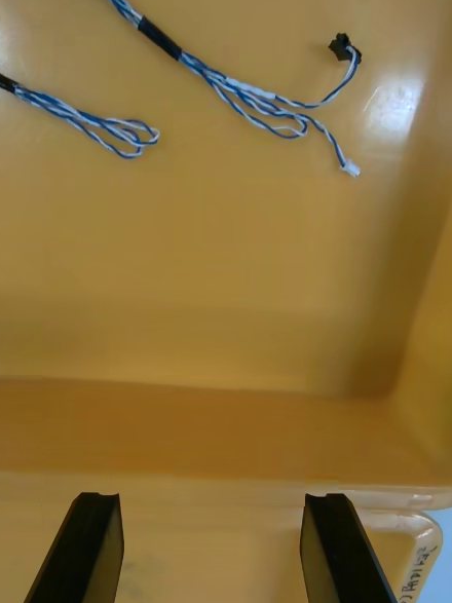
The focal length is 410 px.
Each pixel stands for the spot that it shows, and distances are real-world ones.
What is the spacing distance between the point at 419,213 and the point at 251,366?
0.391 feet

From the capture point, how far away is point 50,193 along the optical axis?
0.186 meters

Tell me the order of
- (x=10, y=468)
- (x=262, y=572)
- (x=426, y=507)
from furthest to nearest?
(x=262, y=572) → (x=426, y=507) → (x=10, y=468)

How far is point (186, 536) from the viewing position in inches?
10.73

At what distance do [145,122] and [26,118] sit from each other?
51 mm

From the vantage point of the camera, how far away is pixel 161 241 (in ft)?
0.654

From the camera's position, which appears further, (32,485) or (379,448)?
(379,448)

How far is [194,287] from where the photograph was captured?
210 millimetres

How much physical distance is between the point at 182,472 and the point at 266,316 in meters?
0.090

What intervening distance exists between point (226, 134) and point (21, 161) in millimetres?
93

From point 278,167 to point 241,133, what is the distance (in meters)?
0.023

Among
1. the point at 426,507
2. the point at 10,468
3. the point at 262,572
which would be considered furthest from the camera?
the point at 262,572

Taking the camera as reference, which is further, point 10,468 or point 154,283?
point 154,283

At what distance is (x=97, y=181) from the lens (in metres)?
0.186

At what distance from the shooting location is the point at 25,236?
0.192 meters

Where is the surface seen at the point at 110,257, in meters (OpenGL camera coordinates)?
(-0.057, 0.022, -0.199)

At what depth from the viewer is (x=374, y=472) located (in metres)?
0.190

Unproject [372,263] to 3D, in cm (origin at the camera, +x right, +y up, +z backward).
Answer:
(7.7, 2.0, -21.5)

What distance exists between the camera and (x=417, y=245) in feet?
0.704

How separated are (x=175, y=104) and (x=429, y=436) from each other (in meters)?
0.204

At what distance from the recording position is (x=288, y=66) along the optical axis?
177 millimetres

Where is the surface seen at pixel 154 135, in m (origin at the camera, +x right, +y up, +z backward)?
(-0.032, 0.074, -0.181)
